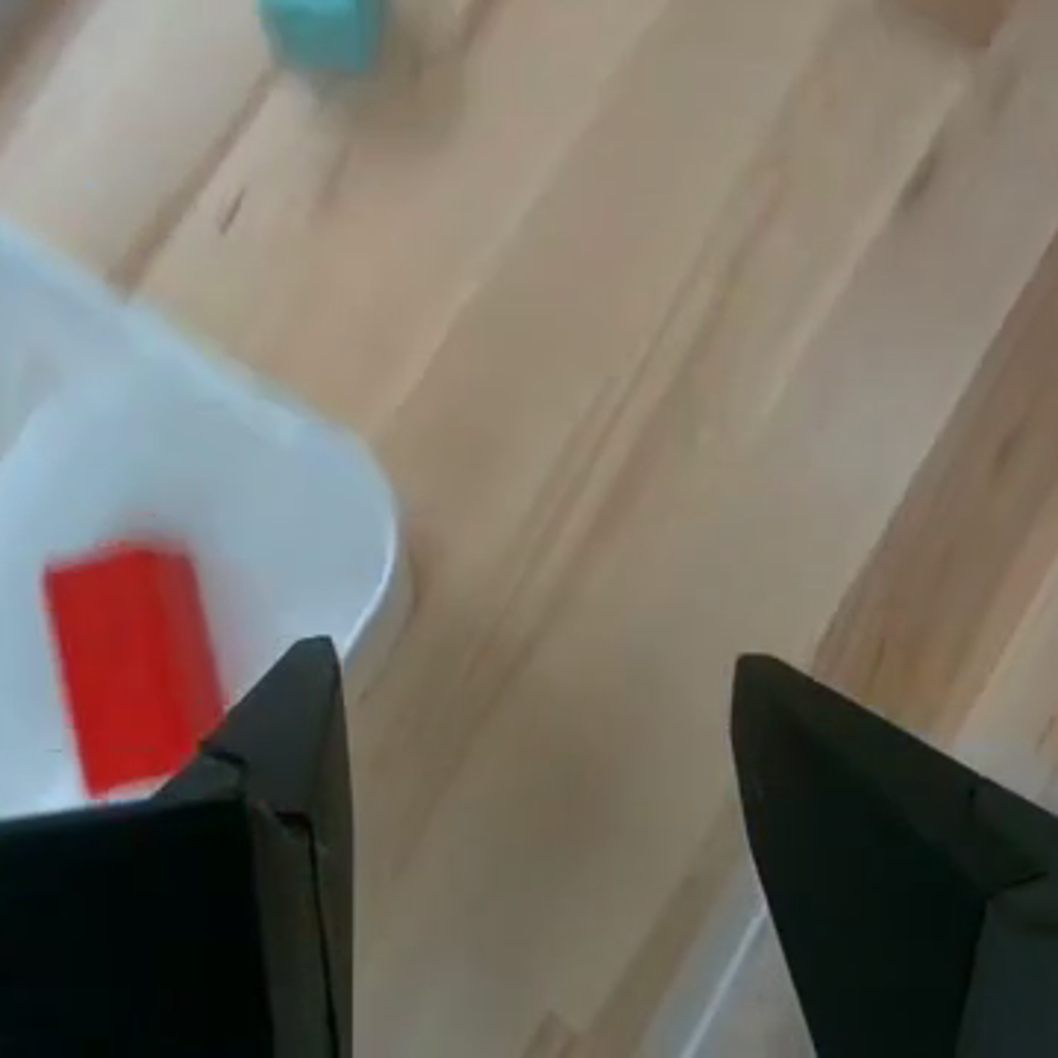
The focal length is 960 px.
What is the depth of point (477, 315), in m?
0.27
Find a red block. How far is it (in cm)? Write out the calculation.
Pixel: (142, 689)
Edge pixels: (62, 679), (208, 648)
Size in pixels = sqrt((208 - 62)^2 + (679 - 648)^2) = 149 px
True size: about 3.6 cm
Distance from the camera = focal length * true size / size in pixels = 960 * 3.6 / 149 = 23.2 cm
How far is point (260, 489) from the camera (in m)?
0.27
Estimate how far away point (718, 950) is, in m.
0.25
